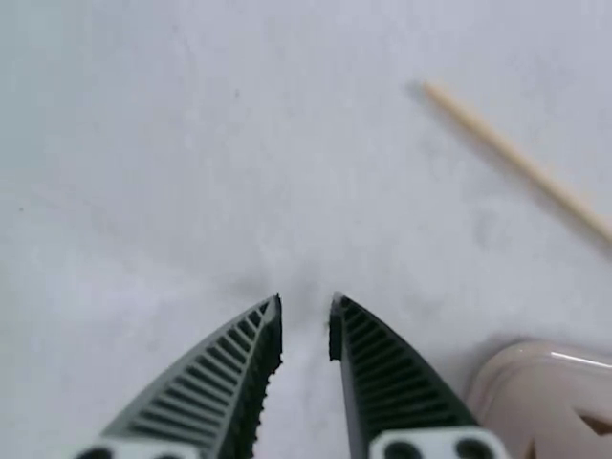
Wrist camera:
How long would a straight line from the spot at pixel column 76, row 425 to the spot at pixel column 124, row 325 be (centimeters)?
4.5 cm
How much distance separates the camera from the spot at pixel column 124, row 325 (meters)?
0.149 m
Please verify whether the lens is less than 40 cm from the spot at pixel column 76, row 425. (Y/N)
Y
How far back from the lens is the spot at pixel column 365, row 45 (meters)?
0.129 m
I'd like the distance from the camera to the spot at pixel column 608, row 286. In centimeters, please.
15.4 cm
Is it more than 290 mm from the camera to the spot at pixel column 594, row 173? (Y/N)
N
